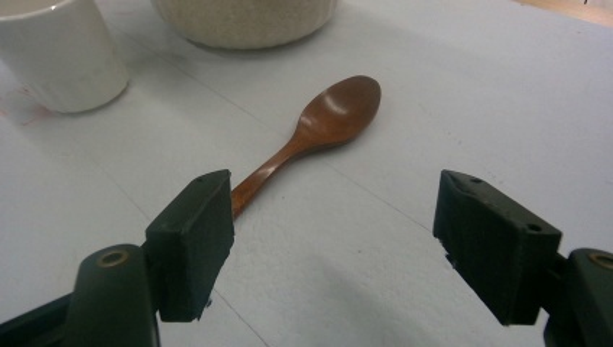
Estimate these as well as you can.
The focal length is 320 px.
<question>What is the depth value of the spoon near [318, 126]?
A: 5.2 inches B: 7.6 inches</question>
<answer>B: 7.6 inches</answer>
<question>Please report the distance between the lens and the cup near [58, 54].
A: 7.2 inches B: 13.4 inches C: 3.9 inches D: 2.1 inches</question>
<answer>A: 7.2 inches</answer>
<question>How far is the point at [36, 174] beyond the point at [239, 300] as seen from the camera?
A: 2.8 inches B: 1.7 inches</question>
<answer>B: 1.7 inches</answer>
<question>I want to know how far the point at [253, 191] is from the camera.
A: 6.8 inches B: 4.1 inches C: 11.1 inches</question>
<answer>A: 6.8 inches</answer>
<question>Give an estimate of the distance between the spoon near [318, 126] and the cup near [58, 54].
A: 6.3 inches B: 3.9 inches</question>
<answer>A: 6.3 inches</answer>
<question>Which one is farther, camera-wise: the point at [184, 273] or the point at [422, 188]?
A: the point at [184, 273] B: the point at [422, 188]</question>
<answer>B: the point at [422, 188]</answer>
<question>How far is the point at [217, 90] from me, looking through this camera?
A: 4.7 inches B: 2.3 inches C: 9.3 inches D: 1.2 inches</question>
<answer>C: 9.3 inches</answer>
<question>I want to know how far the point at [71, 101] is from the camera.
A: 8.1 inches B: 4.9 inches</question>
<answer>A: 8.1 inches</answer>
